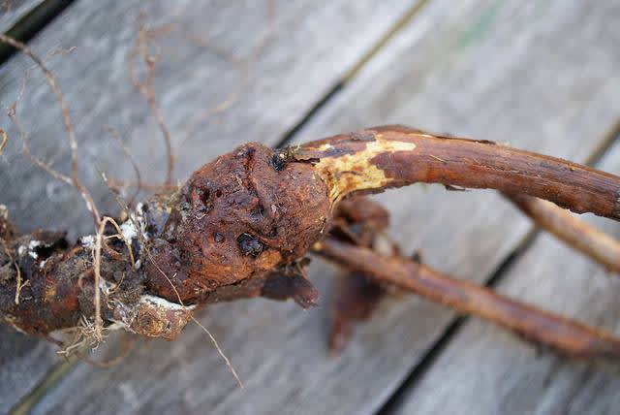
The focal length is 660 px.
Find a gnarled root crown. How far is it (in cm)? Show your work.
Location: (237, 222)
Opposite edges: (146, 280), (317, 175)
Size in the image = √((317 - 146)² + (280 - 175)²) = 201 px
True size ≈ 5.2 cm
Depth = focal length × true size / size in the image = 660 × 5.2 / 201 = 17.1 cm
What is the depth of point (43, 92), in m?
0.230
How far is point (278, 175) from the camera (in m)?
0.172
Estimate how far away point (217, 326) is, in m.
0.238
